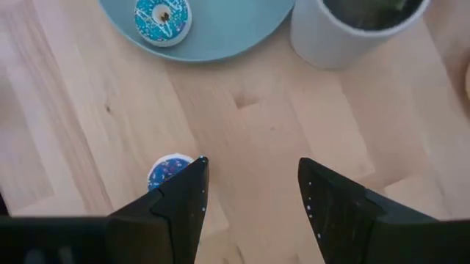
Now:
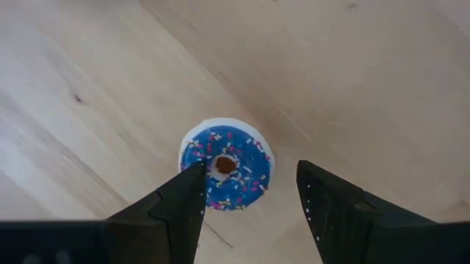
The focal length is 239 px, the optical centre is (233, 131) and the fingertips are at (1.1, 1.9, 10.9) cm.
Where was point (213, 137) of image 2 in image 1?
[176, 164]
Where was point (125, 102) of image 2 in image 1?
[135, 122]
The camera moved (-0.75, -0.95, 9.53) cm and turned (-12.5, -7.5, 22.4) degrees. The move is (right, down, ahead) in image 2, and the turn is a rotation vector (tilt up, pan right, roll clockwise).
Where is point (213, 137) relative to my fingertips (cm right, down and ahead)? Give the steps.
In image 1: (176, 164)
Lens distortion: small, but the point shifts too little to triangulate reliably
Depth by eye ≈ 11.2 cm
Right of the camera = (x - centre x) × depth / focal length = (213 - 233) × 11.2 / 239 = -0.9 cm
Down from the camera = (y - centre y) × depth / focal length = (137 - 131) × 11.2 / 239 = 0.3 cm
From the fingertips = (right, down, depth) - fingertips = (-0.9, 0.3, 11.2) - (1.1, 1.9, 10.9) = (-2.0, -1.6, 0.3) cm
Would closing now pinch that exact spot? maybe
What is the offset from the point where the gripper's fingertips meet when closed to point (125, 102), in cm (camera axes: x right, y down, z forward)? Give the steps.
In image 1: (135, 122)
Lens distortion: small
Corrected for the turn = (135, 122) rotated by (12.5, 7.5, -22.4) degrees = (162, 103)
Disparity in x = 162 - 125 = 37 px
Pixels from centre = 162 - 233 = -71 px
Depth = (focal length × move right - pixels from centre × move ahead) / disparity = (239 × (-0.75) - (-71) × 9.53) / 37 = (-179.25 - (-676.63)) / 37 = 497.38 / 37 = 13.4 cm
Right of the camera = (x - centre x) × depth / focal length = (125 - 233) × 13.4 / 239 = -6.1 cm
Down from the camera = (y - centre y) × depth / focal length = (102 - 131) × 13.4 / 239 = -1.6 cm
From the fingertips = (right, down, depth) - fingertips = (-6.1, -1.6, 13.4) - (1.1, 1.9, 10.9) = (-7.2, -3.5, 2.5) cm
Would closing now pinch that exact spot? no
